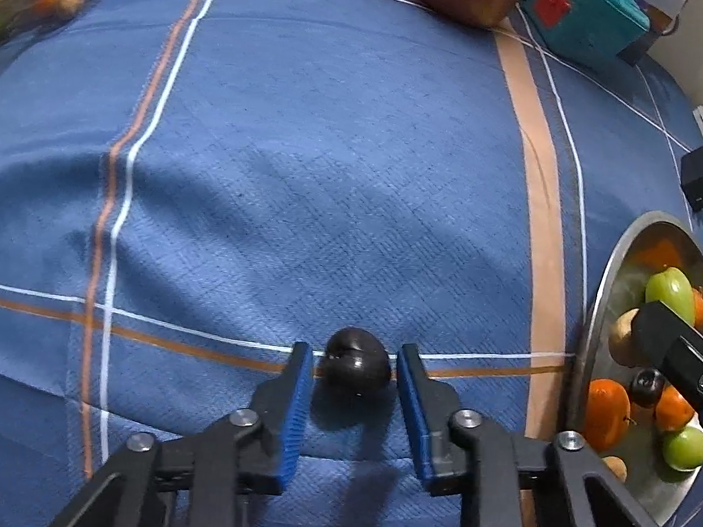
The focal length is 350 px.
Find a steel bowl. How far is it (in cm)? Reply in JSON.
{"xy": [595, 315], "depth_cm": 12.8}
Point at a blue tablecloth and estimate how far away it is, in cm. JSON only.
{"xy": [289, 157], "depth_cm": 14.5}
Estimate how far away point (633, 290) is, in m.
0.179
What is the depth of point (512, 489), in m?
0.051
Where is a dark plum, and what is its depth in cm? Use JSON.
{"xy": [358, 361], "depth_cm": 11.7}
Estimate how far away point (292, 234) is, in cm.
14.1
